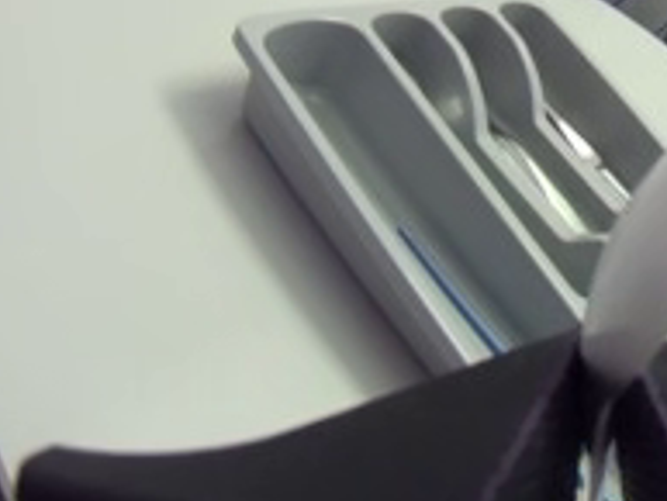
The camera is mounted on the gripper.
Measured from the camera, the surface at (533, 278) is 42 cm away.
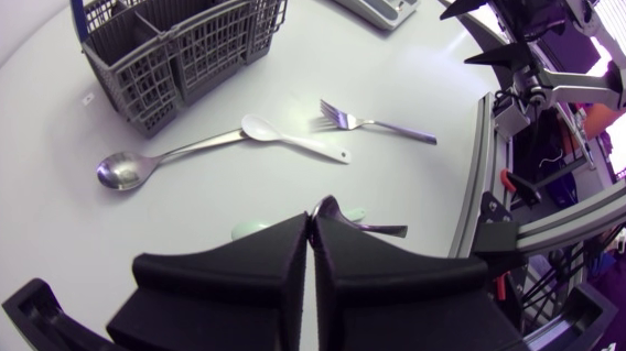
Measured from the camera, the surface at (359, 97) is 34 cm away.
